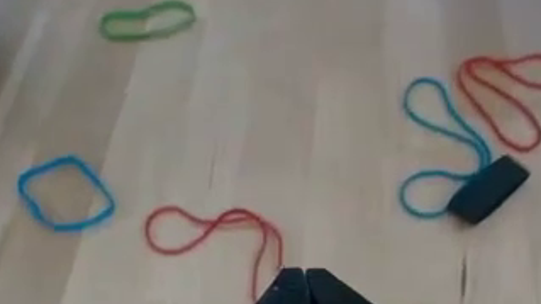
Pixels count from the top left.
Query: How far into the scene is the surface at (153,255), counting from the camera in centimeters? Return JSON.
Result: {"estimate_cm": 33.6}
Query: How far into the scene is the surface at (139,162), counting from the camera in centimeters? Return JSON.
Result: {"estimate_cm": 37.2}
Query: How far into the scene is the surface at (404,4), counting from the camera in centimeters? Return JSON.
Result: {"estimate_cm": 46.8}
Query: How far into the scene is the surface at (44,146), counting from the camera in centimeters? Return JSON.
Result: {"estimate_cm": 37.6}
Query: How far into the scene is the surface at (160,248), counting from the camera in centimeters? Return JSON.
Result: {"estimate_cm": 33.9}
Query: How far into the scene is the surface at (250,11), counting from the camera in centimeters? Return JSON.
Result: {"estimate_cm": 45.7}
